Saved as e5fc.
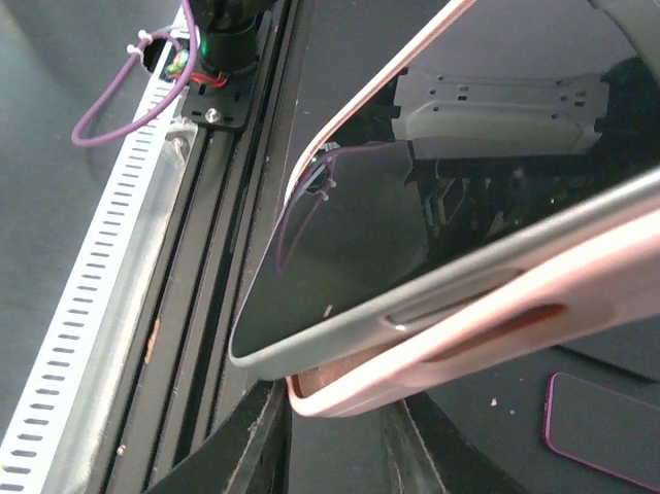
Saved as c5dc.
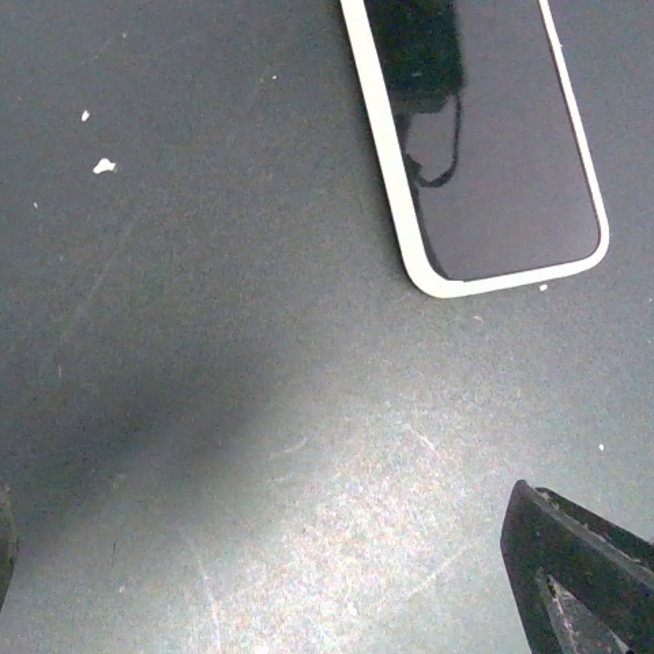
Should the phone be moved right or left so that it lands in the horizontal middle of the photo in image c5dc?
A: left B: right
A: left

